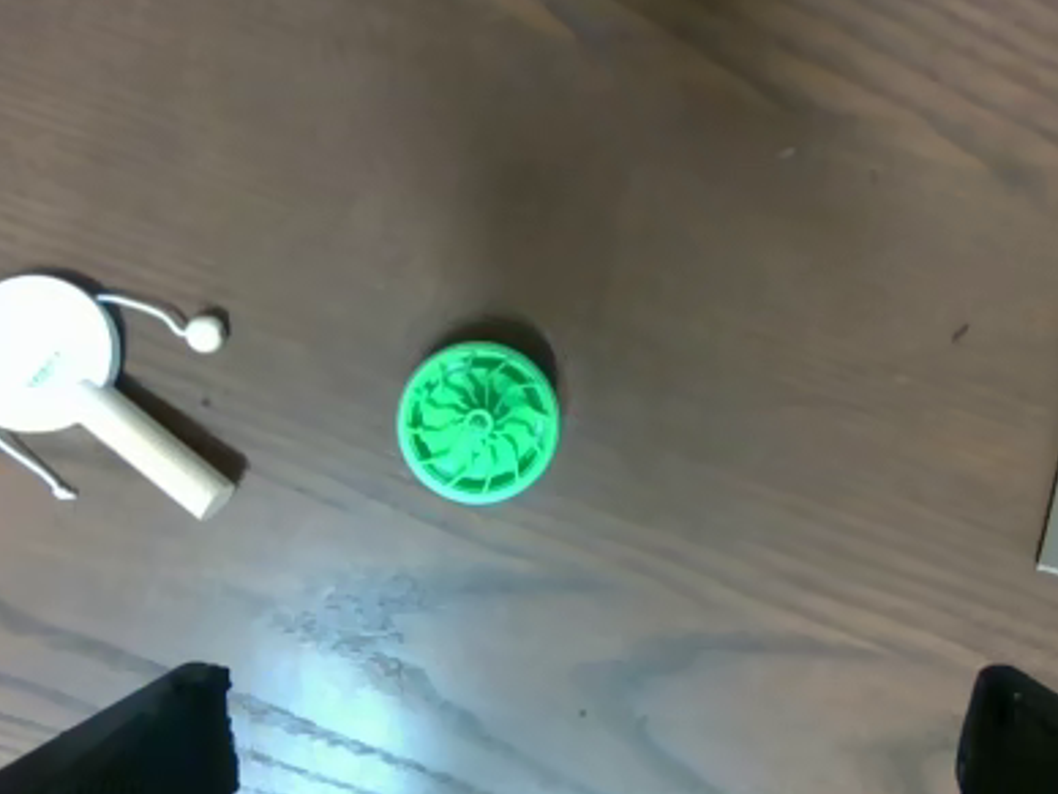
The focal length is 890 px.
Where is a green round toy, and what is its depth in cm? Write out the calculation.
Pixel: (478, 416)
Edges: (478, 342), (478, 503)
Span in the image = 503 − 342 = 161 px
Physical span ≈ 5.2 cm
Distance = focal length × physical span ÷ span in the image = 890 × 5.2 ÷ 161 = 28.7 cm
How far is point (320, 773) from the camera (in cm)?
30.3
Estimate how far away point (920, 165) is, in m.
0.33
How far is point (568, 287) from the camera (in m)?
0.31
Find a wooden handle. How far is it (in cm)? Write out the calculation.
Pixel: (115, 421)
Edges: (77, 390), (220, 504)
Span in the image = √((220 − 77)² + (504 − 390)²) = 183 px
Physical span ≈ 5.8 cm
Distance = focal length × physical span ÷ span in the image = 890 × 5.8 ÷ 183 = 28.2 cm
